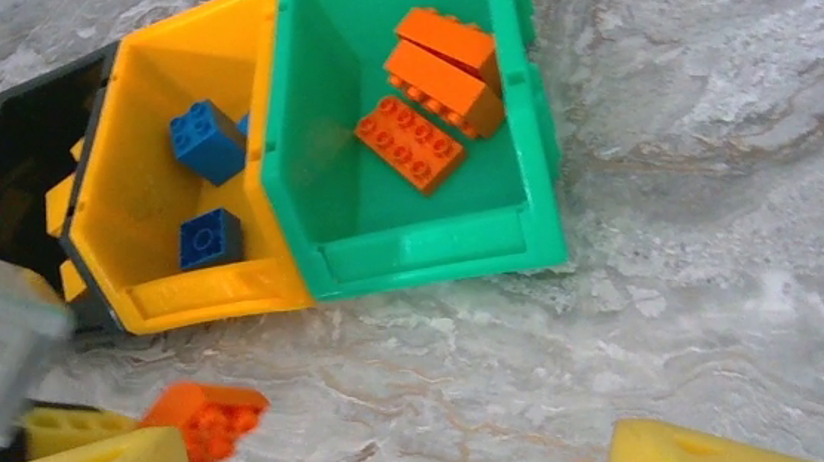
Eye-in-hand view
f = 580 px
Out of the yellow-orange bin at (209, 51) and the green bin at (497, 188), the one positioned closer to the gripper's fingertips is the green bin.
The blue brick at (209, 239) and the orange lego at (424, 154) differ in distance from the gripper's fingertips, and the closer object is the orange lego.
